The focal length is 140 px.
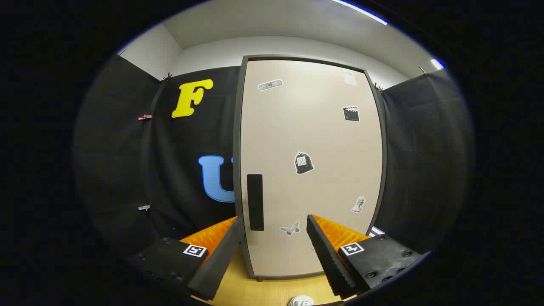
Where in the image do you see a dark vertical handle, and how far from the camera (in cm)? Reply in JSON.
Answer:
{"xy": [255, 202], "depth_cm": 28.2}

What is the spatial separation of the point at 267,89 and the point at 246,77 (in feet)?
0.231

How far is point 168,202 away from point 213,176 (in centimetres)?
42.7

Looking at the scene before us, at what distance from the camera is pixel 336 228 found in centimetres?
10.4

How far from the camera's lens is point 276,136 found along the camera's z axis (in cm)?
28.2

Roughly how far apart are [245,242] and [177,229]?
0.795 meters

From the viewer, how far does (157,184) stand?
655mm

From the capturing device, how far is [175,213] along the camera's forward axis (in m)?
0.669

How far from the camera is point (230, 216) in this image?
70.4 cm

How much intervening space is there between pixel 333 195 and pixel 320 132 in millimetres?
160

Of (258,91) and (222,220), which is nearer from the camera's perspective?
(258,91)

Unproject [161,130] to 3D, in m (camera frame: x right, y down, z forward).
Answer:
(-0.750, -0.211, 0.670)

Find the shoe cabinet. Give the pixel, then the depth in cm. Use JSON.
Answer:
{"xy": [312, 170], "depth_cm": 28.0}

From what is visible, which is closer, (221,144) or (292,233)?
(292,233)

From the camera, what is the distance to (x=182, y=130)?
0.694m

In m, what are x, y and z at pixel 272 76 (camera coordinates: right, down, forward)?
(-0.008, -0.231, 0.285)

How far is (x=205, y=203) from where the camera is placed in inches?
27.32

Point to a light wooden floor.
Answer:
[272,291]

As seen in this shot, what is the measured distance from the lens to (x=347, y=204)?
0.279 m
